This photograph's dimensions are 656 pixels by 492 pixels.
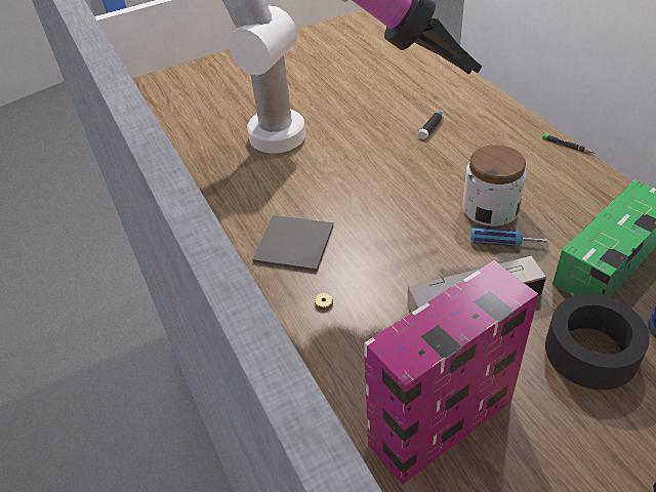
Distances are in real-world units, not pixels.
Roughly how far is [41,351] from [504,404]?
1.708 meters

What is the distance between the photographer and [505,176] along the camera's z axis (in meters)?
0.925

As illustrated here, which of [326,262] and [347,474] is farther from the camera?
[326,262]

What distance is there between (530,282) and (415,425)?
322 millimetres

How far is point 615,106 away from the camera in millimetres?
1386

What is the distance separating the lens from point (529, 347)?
831 millimetres

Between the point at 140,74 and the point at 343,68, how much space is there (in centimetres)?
44.6

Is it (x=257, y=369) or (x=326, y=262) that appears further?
(x=326, y=262)

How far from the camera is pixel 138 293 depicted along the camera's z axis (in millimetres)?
2188

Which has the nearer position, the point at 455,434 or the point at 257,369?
the point at 257,369

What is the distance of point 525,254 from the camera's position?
94.9cm

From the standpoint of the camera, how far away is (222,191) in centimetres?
110.1

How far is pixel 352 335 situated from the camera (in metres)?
0.864

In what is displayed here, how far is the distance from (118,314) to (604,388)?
1703mm

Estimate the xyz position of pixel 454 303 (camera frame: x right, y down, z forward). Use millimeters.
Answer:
(126, 58, 634)

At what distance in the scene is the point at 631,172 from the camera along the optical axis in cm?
141.5

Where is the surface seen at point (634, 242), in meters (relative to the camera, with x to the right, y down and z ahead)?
(0.413, -0.005, 0.857)
